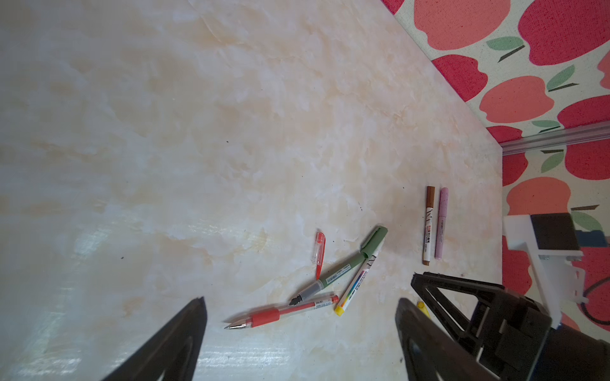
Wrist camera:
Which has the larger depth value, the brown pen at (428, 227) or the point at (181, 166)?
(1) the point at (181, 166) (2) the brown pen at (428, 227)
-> 2
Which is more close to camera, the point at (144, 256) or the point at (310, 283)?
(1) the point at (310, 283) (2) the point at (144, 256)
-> 2
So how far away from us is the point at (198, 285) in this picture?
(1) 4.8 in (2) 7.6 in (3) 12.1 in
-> 2
